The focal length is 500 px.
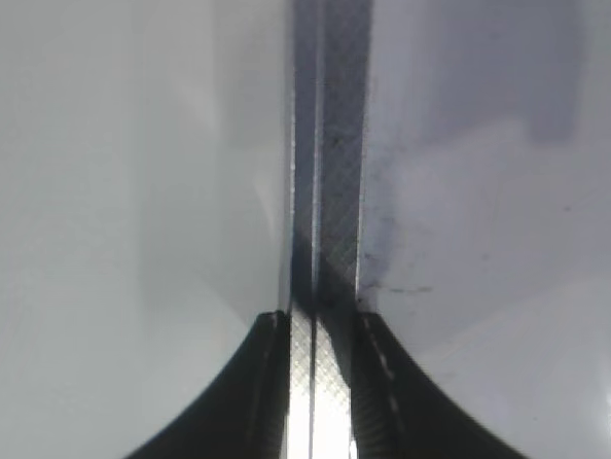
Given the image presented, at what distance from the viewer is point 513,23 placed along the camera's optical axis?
0.10 metres

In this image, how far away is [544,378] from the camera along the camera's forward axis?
4.82 inches

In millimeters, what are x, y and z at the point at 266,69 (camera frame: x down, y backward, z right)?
(-31, -99, -8)

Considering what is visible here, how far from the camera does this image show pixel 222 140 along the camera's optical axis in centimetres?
10.3

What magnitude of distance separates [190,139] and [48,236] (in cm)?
3.7

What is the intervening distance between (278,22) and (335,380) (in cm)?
8.0

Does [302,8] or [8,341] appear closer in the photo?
[302,8]

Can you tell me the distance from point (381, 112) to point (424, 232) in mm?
27

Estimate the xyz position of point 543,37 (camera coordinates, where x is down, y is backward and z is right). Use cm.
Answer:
(-3.8, -9.9, 4.7)

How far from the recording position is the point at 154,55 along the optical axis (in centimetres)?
9.8

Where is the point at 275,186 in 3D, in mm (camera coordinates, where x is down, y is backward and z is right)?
(-9, -106, -6)

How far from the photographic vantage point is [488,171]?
0.348 feet

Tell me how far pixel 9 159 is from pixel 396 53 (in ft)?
0.26

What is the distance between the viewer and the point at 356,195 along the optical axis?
107 millimetres

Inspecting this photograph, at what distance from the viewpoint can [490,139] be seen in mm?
104

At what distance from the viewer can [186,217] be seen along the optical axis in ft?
0.35

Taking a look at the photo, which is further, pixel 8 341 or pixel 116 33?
pixel 8 341

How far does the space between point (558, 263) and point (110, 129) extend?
3.92 inches

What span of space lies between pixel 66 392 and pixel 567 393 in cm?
12.0

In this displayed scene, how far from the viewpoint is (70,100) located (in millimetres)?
99
